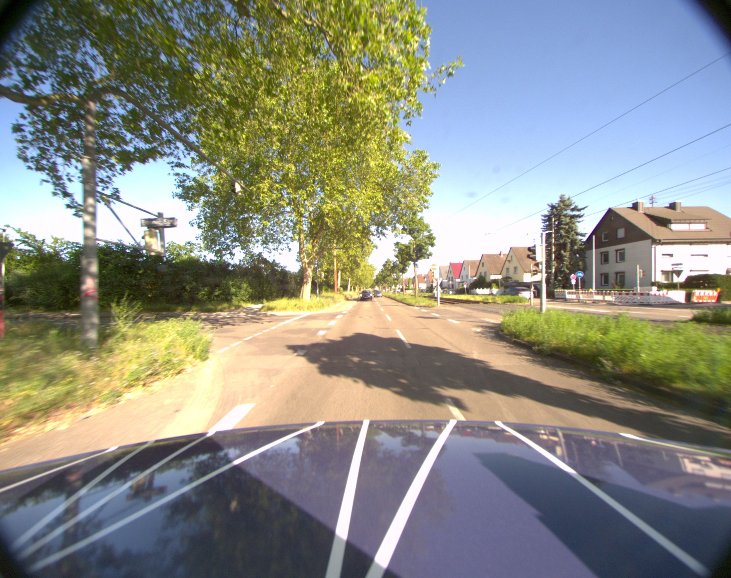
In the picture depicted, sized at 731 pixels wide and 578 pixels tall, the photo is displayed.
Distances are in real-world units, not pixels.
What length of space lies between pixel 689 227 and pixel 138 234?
47.1 m

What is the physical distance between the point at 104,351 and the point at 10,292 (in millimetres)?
18056

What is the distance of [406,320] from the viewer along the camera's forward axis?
1369 cm

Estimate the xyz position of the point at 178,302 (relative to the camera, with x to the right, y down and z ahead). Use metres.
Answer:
(-12.53, 0.72, 17.11)

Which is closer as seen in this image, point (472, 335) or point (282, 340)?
point (282, 340)

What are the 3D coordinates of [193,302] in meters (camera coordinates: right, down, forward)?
(-11.84, 0.70, 17.49)

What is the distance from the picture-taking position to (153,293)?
1717cm

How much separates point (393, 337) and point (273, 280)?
2264 centimetres

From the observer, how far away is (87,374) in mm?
3653

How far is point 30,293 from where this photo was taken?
14.4m

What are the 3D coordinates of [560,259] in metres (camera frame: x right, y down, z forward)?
(27.81, -4.65, 36.89)

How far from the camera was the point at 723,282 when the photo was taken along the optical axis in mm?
21878

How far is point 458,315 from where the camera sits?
1564 centimetres

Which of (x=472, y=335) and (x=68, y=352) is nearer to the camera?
(x=68, y=352)

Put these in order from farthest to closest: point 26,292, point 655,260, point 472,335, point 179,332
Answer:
point 655,260 > point 26,292 > point 472,335 > point 179,332

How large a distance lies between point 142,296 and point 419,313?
18.2 metres

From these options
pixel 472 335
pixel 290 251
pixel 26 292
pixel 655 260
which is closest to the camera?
pixel 472 335

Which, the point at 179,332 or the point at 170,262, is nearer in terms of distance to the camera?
the point at 179,332

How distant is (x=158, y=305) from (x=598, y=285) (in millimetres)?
47606

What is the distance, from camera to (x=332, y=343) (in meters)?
7.86

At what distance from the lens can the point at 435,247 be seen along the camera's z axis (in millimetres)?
29025

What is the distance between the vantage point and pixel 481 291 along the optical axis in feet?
184

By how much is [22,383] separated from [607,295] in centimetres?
3192
